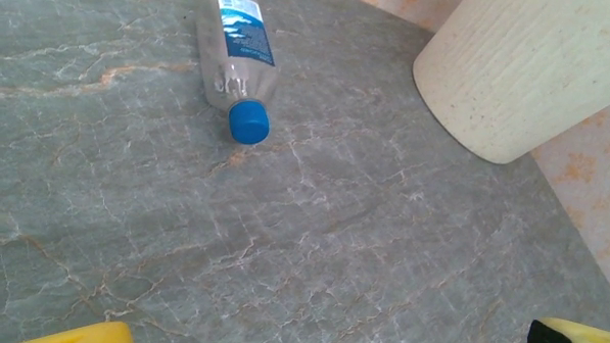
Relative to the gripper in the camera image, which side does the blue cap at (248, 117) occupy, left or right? Left.
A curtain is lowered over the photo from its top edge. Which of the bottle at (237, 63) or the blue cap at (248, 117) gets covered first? The bottle.
